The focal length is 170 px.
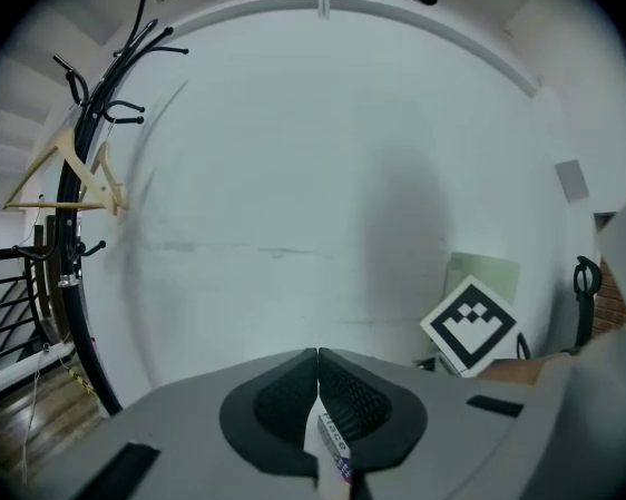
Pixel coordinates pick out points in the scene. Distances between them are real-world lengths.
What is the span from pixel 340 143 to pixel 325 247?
244mm

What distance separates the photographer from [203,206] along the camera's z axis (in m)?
0.366

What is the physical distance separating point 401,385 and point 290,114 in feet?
1.664

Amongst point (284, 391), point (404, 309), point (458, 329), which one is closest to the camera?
point (284, 391)

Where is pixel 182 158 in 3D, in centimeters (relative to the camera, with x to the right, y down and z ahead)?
(-35.5, -25.6, 36.9)

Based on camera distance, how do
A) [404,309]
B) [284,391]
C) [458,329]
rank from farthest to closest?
1. [404,309]
2. [458,329]
3. [284,391]

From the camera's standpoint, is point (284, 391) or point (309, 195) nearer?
point (284, 391)

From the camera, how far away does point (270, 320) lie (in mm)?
361

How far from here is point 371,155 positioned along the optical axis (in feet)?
1.154

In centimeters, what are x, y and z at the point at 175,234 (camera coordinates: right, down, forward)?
(-35.6, -4.6, 36.9)

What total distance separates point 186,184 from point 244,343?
433mm

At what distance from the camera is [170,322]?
37.4 cm

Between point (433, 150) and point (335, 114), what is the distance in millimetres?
262

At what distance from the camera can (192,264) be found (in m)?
0.368

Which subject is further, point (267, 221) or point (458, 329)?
point (267, 221)

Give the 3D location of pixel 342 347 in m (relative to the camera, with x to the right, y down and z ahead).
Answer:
(0.070, 0.231, 0.355)

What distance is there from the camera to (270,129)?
360 millimetres

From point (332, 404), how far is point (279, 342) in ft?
1.058

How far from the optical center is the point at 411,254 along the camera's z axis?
0.350 meters

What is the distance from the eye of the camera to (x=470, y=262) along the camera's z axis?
28.5 centimetres

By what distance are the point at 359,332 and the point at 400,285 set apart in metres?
0.144

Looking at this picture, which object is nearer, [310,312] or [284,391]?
[284,391]

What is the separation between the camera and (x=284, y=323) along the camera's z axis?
1.180ft
